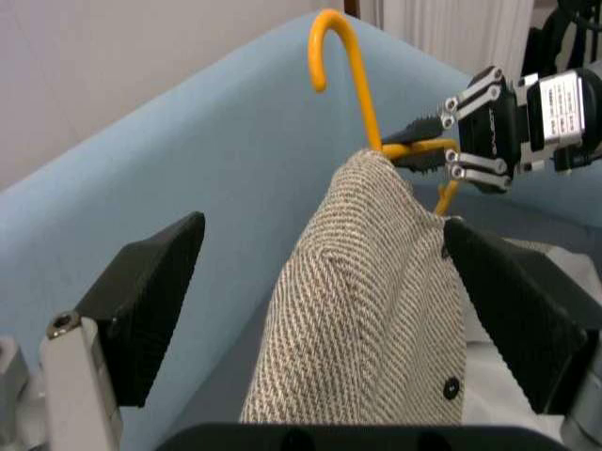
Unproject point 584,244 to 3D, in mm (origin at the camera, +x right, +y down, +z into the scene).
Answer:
(541, 24, 569)

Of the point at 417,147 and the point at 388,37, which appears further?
the point at 388,37

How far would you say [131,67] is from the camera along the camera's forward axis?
563mm

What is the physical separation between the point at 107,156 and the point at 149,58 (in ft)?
0.68

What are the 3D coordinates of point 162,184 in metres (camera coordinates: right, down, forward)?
(-0.225, -0.053, 0.502)

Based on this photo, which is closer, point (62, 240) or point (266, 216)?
point (62, 240)

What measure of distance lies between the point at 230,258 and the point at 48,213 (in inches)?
12.27

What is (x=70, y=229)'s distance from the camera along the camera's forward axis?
41.7 cm

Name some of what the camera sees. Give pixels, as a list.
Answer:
- cardigan (376, 320)

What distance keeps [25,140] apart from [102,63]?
15.2 centimetres

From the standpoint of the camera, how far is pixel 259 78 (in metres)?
0.62

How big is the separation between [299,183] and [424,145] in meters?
0.49

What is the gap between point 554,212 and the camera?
0.60 meters

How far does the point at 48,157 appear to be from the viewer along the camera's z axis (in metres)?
0.49

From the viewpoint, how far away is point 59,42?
1.569 ft

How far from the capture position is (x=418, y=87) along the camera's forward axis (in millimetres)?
692

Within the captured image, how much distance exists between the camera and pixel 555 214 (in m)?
0.60
